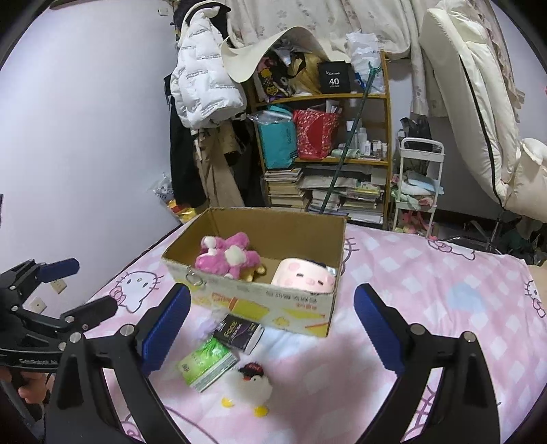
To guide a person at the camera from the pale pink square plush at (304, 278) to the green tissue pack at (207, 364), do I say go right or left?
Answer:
left
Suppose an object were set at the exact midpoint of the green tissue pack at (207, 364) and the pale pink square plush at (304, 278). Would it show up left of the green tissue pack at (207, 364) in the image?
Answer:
no
